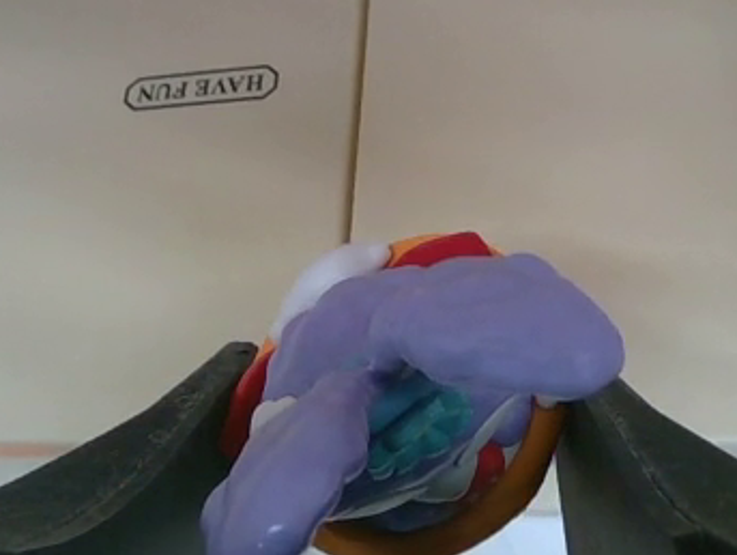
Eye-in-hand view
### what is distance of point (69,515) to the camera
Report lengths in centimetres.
8.1

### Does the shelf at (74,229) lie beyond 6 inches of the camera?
yes

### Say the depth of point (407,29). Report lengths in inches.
8.3

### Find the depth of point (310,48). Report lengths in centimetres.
21.5

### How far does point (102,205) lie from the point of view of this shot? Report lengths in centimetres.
21.3

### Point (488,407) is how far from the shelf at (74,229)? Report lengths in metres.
0.134

